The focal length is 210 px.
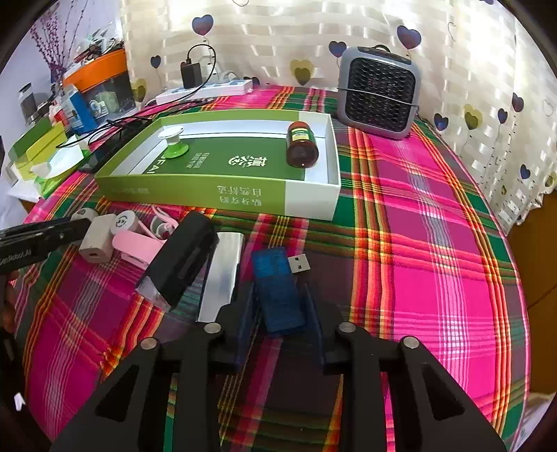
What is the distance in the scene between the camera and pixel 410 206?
17.5 centimetres

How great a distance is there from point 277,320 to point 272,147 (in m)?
0.191

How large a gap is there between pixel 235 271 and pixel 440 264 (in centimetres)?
15.8

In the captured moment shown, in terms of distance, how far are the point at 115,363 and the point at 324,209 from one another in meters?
0.184

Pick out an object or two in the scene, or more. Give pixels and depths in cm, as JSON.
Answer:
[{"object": "green box tray", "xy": [222, 198], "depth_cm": 15.9}, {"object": "grey fan heater", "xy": [377, 90], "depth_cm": 21.7}, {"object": "silver bar", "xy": [222, 274], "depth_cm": 12.6}, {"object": "blue USB stick", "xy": [278, 288], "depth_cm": 11.5}, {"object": "brown bottle", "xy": [301, 146], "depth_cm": 18.5}]

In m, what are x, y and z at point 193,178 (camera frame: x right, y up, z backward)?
(-0.062, 0.040, -0.147)

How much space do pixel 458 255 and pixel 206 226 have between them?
0.207m

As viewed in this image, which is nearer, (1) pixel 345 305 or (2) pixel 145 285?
(2) pixel 145 285

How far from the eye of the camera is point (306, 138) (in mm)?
184

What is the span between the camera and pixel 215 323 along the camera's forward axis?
0.255ft

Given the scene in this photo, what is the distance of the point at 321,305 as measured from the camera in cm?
9.3

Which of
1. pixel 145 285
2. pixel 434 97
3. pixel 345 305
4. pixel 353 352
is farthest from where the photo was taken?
pixel 434 97

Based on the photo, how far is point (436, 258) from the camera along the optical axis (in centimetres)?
13.8

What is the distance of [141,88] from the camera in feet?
1.333

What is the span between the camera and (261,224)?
16.1 cm

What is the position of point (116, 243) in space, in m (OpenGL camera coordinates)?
(-0.116, -0.007, -0.123)

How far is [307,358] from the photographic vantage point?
0.335 ft

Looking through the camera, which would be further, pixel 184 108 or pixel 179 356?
pixel 184 108
